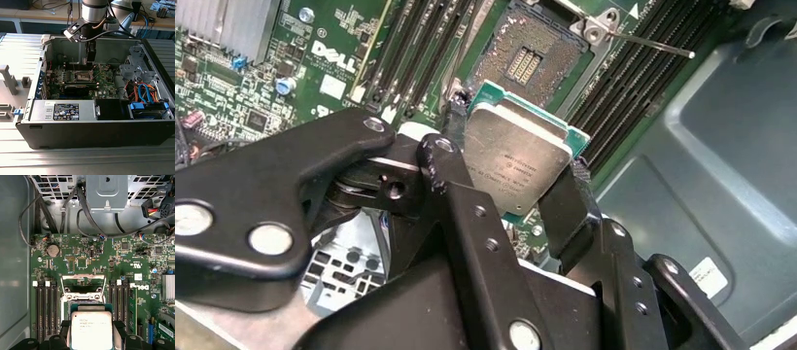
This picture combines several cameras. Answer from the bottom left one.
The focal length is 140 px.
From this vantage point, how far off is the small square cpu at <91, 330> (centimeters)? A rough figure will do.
15 centimeters

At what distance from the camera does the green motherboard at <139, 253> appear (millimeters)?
245 millimeters

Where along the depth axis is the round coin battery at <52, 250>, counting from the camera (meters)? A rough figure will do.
0.24 meters

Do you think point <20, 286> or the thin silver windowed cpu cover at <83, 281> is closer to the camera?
Point <20, 286>

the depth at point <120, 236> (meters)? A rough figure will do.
0.24 meters

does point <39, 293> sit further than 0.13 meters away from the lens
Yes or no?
Yes

